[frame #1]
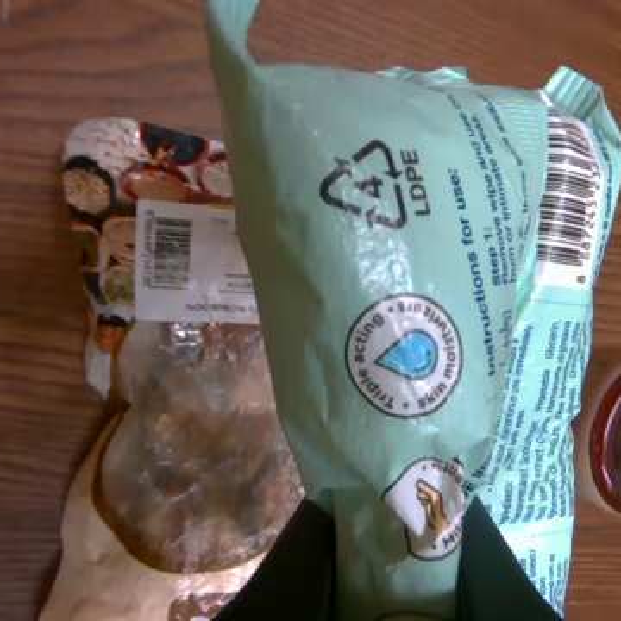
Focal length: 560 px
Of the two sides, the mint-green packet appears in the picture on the right.
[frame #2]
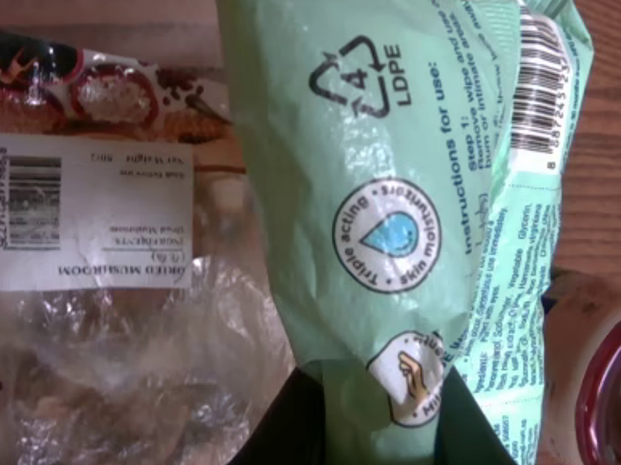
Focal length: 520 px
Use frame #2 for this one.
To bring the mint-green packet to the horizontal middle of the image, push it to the left.
